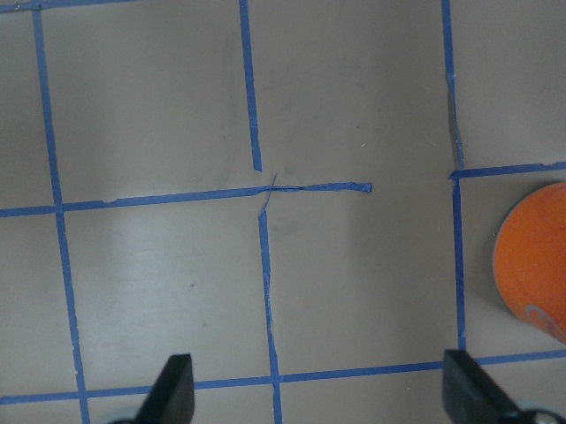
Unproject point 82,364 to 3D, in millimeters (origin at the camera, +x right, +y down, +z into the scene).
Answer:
(-253, 190, 514)

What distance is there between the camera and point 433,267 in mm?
506

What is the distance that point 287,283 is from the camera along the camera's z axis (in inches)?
19.95

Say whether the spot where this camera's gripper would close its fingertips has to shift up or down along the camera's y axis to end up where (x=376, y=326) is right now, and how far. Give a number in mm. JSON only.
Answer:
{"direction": "down", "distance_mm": 83}

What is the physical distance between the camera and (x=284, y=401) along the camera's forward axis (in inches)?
20.49

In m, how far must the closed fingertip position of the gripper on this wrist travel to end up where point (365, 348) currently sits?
0.382

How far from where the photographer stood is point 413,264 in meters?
0.506

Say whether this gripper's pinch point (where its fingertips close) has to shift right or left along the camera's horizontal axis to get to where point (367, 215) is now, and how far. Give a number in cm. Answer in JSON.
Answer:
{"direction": "right", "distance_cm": 8.9}

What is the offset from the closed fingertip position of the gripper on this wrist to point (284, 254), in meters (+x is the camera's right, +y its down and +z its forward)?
(-0.012, -0.007, 0.343)

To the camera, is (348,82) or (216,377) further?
(216,377)

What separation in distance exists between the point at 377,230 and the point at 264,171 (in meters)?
0.154

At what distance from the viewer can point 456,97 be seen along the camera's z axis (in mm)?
488

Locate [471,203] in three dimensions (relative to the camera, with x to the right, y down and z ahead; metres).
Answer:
(0.229, -0.012, 0.499)

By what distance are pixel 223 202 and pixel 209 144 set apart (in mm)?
72

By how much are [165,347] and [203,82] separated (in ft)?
1.077

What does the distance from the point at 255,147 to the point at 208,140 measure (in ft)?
0.186

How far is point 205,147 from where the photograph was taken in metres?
0.491

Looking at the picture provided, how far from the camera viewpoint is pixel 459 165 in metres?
0.495

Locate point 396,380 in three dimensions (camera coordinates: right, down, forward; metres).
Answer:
(0.143, 0.211, 0.519)

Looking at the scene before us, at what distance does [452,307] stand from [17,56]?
0.606 meters

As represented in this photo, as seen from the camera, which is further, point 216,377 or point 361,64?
point 216,377

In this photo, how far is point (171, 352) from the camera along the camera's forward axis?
513 mm

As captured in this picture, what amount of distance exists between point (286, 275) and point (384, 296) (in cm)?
12.4

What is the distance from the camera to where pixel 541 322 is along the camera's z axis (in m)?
0.429
